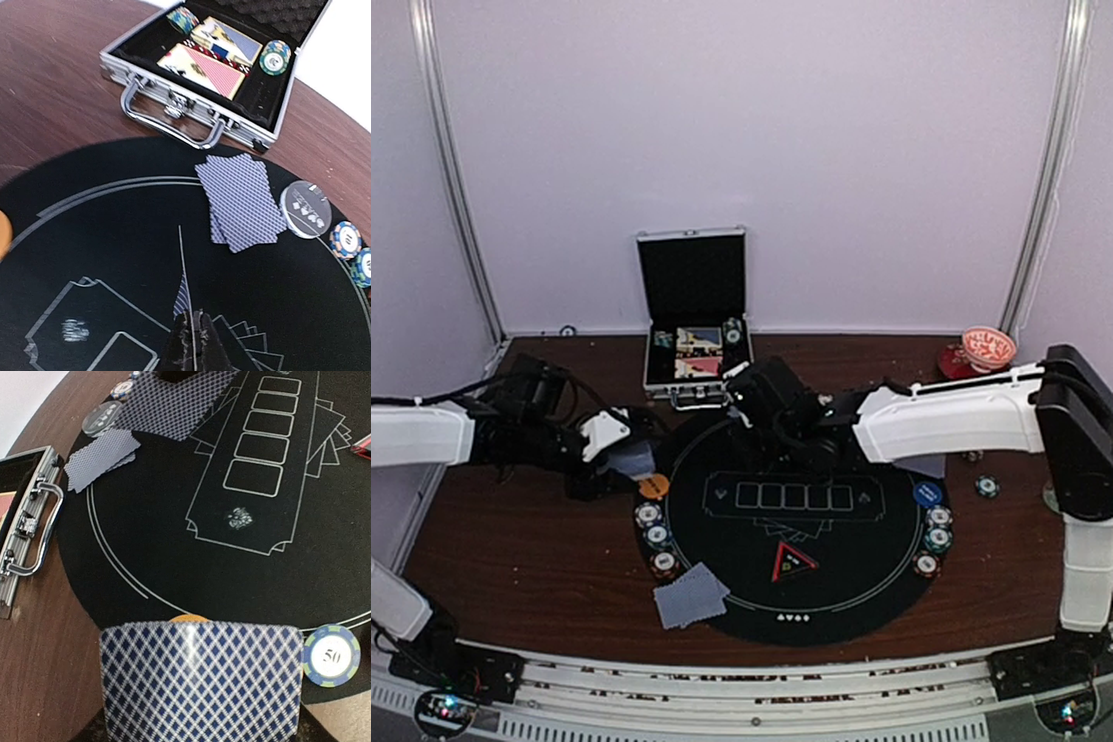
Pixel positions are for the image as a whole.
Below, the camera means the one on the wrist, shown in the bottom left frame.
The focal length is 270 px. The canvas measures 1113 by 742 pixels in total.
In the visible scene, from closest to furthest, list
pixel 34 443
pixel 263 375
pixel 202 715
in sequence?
pixel 202 715 < pixel 263 375 < pixel 34 443

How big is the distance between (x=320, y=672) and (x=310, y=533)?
99 mm

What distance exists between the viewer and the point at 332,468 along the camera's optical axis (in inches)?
7.68

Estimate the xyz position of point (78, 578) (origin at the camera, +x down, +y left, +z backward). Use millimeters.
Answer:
(19, 98, -229)

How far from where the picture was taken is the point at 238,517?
0.204 meters

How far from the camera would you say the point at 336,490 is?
188mm

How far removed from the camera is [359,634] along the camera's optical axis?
148 mm

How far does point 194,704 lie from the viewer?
62mm

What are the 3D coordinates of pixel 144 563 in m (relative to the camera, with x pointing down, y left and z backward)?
(0.006, 0.034, -0.214)

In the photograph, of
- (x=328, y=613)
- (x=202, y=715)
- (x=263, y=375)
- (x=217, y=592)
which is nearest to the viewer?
(x=202, y=715)

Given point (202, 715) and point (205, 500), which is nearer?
point (202, 715)

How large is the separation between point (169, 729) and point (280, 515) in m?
0.173

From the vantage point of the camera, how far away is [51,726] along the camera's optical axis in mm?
189

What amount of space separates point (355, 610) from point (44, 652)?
262mm

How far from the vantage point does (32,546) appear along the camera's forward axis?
0.881 ft

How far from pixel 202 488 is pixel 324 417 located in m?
0.147

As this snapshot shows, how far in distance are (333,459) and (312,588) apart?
0.119 metres

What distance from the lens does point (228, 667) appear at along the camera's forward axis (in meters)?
0.064

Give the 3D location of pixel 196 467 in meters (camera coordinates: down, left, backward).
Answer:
(-0.081, -0.010, -0.234)

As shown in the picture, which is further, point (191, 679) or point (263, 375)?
point (263, 375)

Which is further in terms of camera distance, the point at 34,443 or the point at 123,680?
the point at 34,443

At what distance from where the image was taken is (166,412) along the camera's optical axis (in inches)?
6.29

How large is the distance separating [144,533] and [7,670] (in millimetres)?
209
